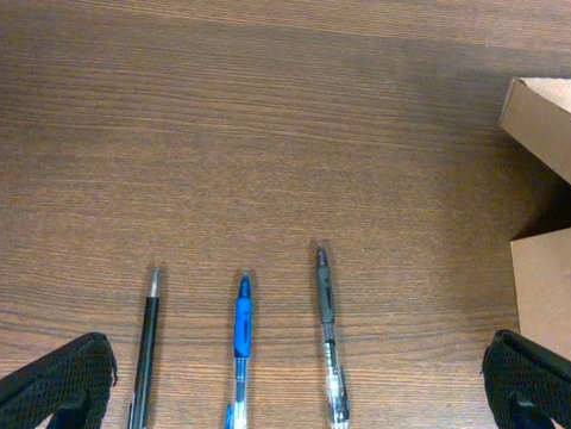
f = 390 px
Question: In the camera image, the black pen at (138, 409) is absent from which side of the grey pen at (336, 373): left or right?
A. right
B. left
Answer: A

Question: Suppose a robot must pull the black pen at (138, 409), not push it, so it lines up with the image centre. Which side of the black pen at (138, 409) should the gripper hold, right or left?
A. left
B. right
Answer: B

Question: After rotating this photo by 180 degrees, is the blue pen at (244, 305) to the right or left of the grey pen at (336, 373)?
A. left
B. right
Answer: B

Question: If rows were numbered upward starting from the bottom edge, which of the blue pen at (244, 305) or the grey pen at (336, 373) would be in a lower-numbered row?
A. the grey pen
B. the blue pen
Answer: A

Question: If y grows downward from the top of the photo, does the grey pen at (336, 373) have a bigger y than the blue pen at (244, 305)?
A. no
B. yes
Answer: B

